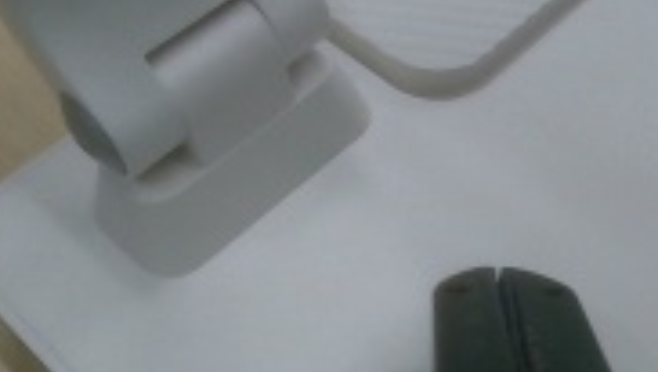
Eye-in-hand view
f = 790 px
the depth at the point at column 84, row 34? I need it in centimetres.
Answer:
about 10.6 centimetres
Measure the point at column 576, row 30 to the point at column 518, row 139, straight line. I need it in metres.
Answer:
about 0.029 metres
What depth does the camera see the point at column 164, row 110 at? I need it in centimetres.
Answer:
about 11.2 centimetres
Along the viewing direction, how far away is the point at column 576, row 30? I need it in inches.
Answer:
about 5.9 inches
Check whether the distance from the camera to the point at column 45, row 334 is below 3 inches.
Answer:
no
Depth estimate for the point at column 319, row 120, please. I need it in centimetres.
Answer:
about 13.1 centimetres
